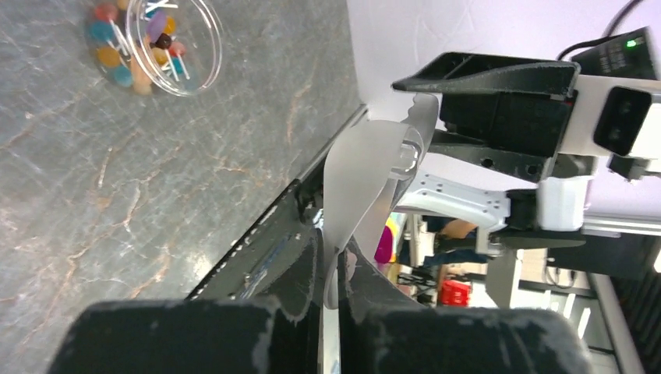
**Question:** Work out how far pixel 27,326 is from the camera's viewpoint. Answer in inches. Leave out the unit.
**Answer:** 8.9

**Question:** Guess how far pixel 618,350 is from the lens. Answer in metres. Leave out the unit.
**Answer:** 3.138

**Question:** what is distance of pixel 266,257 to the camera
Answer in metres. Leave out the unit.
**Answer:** 0.482

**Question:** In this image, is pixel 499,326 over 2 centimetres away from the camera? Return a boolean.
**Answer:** true

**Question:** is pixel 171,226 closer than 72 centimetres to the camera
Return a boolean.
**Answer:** true

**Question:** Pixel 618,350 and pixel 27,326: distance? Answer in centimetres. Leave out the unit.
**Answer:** 433.0

